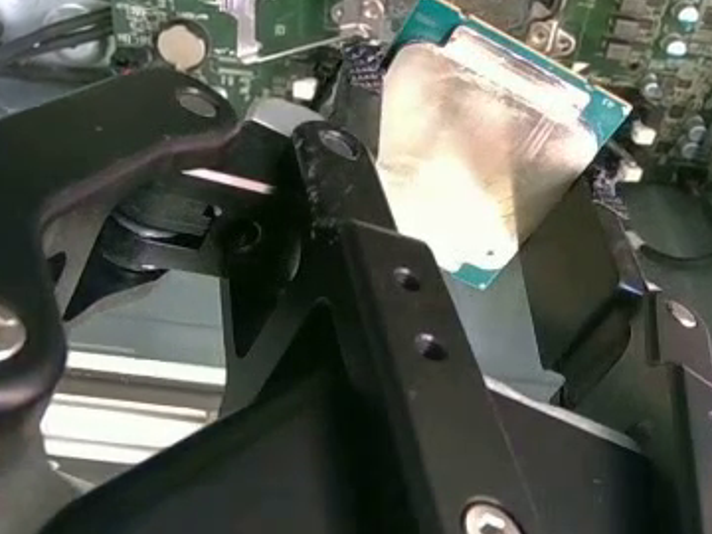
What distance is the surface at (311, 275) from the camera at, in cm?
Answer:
approximately 9.5 centimetres
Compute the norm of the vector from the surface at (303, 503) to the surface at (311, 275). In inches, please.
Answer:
approximately 1.3 inches
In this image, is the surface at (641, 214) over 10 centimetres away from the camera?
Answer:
yes
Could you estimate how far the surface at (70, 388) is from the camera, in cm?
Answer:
approximately 25.3 centimetres
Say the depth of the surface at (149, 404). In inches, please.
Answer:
approximately 10.1 inches
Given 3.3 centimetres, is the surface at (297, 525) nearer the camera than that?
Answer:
no
